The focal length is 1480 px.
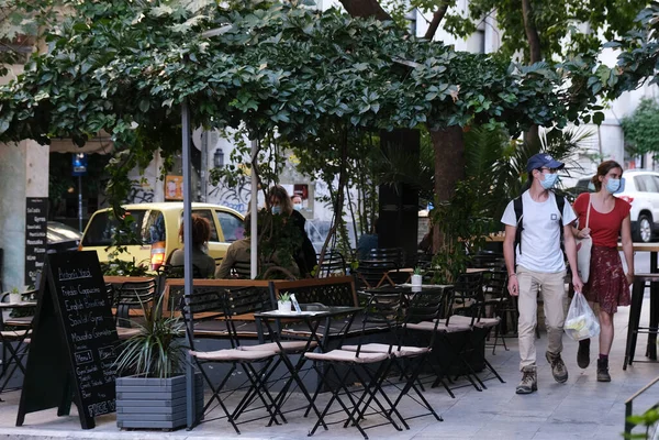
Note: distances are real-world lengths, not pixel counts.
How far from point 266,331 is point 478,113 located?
2.78 meters

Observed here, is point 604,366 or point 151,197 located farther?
point 151,197

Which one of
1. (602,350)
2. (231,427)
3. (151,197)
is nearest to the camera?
(231,427)

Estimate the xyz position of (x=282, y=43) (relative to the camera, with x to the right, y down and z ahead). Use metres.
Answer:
(-0.34, -1.27, 10.64)

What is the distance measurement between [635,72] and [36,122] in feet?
14.7

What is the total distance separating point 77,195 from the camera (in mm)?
40211

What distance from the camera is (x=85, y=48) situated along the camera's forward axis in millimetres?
10710

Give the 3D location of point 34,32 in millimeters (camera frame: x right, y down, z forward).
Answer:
(-2546, -1617, 12798)

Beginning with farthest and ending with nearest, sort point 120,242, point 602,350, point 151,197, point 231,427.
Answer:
point 151,197, point 120,242, point 602,350, point 231,427

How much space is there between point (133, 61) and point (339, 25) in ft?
5.03

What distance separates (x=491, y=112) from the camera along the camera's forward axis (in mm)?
10409

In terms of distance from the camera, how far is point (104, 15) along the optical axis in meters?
11.1

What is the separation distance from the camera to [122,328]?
12.5 meters

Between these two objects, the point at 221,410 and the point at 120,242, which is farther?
the point at 120,242

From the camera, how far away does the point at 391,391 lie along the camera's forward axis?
475 inches

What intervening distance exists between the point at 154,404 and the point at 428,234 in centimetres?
1010

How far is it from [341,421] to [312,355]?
870mm

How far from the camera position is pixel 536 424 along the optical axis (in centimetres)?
1021

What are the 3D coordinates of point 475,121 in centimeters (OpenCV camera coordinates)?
(107, -72, 1087)

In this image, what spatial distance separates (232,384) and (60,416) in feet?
5.45

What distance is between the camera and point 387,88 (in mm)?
10429

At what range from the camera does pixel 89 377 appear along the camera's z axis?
10570 mm

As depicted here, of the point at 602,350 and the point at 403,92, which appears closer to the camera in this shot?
the point at 403,92
